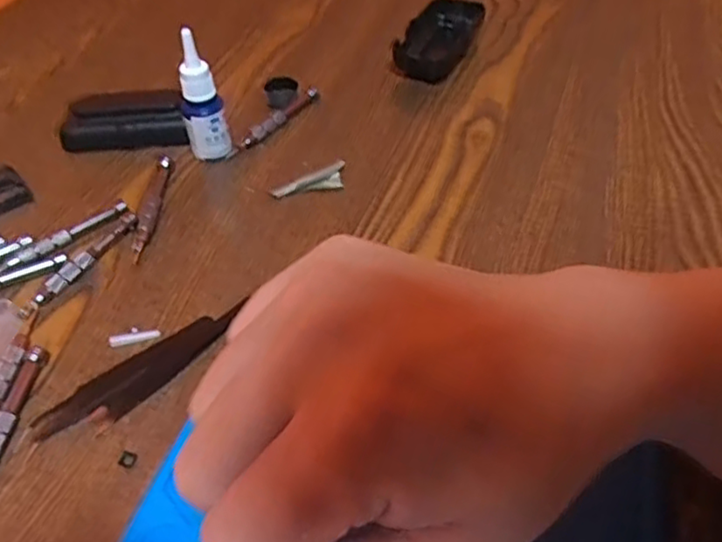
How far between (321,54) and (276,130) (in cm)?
12.3

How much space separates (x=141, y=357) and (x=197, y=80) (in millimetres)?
200

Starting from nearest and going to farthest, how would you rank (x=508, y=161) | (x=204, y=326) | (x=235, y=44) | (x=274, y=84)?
1. (x=204, y=326)
2. (x=508, y=161)
3. (x=274, y=84)
4. (x=235, y=44)

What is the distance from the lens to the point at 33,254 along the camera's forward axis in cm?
43.2

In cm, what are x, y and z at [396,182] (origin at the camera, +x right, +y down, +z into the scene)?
(2.5, -6.3, 47.9)

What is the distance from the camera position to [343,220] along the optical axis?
17.94 inches

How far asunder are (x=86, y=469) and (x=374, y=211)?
0.237 metres

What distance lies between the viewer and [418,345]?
0.156 meters

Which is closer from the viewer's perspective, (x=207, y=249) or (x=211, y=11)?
(x=207, y=249)

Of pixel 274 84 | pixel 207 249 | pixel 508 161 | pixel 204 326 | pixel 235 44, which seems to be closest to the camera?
pixel 204 326

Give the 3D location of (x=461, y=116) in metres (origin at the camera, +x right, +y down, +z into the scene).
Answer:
(0.079, -0.121, 0.529)

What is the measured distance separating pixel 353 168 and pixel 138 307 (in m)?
0.182

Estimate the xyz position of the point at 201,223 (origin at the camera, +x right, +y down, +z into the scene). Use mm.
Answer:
(-107, -32, 456)

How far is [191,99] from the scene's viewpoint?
47.4 centimetres

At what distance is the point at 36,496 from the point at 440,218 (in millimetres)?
283

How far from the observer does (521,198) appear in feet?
1.528

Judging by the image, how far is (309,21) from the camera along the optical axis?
0.661 meters

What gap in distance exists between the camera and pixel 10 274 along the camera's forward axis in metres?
0.421

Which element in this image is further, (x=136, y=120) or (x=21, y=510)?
(x=136, y=120)

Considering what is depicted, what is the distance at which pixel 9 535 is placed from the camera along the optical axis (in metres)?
0.310

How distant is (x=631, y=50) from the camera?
0.594m

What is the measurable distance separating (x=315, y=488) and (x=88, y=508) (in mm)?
223
